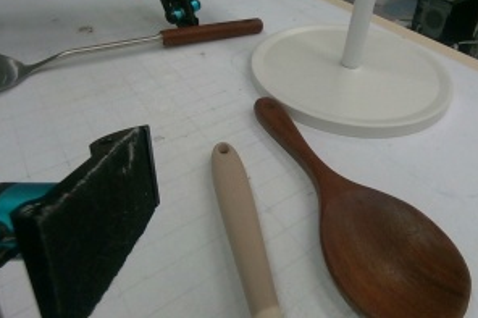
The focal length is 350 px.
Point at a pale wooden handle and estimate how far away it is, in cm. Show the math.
Location: (230, 179)
Edges: (228, 235), (259, 227)
Apparent span = √((259 − 228)² + (235 − 227)²) = 32 px
True span ≈ 1.9 cm
Depth = focal length × true span ÷ apparent span = 350 × 1.9 ÷ 32 = 20.8 cm
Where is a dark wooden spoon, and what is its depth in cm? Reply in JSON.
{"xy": [396, 267], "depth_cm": 18.8}
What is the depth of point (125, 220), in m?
0.077
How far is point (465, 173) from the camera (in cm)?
26.9
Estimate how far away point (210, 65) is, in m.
0.374
